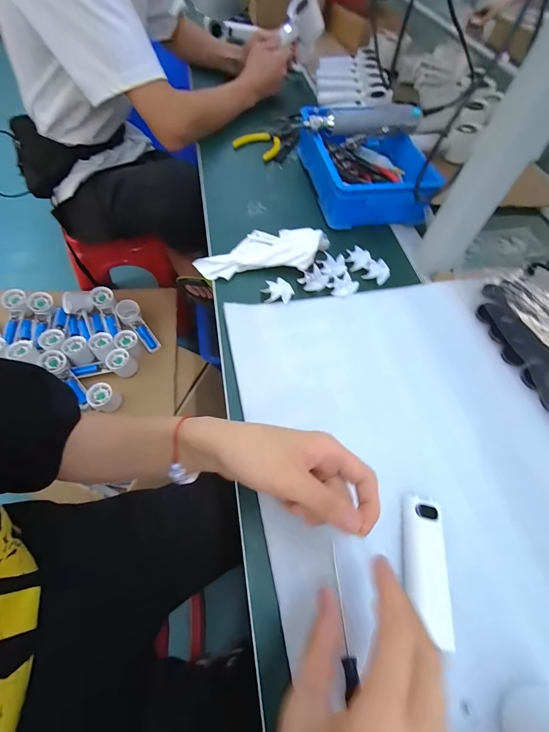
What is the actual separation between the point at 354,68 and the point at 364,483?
1000 millimetres

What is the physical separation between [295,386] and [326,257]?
0.654ft

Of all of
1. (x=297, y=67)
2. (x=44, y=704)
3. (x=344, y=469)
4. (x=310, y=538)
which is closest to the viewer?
(x=344, y=469)

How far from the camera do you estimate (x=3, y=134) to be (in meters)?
0.727

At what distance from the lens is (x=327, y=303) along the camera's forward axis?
1.332 feet

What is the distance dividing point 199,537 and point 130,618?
0.377ft

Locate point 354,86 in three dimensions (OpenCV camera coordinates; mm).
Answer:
(181, -634, 717)

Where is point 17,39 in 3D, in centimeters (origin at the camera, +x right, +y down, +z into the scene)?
(-46.7, -59.3, 57.5)

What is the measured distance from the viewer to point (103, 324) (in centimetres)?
86.7

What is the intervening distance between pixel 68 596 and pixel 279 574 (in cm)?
28.8

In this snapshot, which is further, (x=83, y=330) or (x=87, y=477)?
(x=83, y=330)

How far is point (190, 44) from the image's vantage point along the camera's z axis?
2.360ft

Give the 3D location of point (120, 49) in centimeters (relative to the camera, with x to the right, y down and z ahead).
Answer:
(-25.5, -52.4, 52.4)

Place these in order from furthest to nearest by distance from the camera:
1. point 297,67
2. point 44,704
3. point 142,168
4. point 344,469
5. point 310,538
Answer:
point 297,67
point 142,168
point 44,704
point 310,538
point 344,469

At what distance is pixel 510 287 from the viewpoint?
0.430 metres

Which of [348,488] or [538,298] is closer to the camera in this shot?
[348,488]

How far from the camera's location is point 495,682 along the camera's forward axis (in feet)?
0.773

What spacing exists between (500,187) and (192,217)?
1.684 ft

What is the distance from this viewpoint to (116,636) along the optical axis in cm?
38.0

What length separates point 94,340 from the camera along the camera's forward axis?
2.617ft

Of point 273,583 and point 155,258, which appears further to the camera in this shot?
point 155,258

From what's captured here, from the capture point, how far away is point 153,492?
0.460 m

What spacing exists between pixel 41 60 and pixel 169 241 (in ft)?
1.210
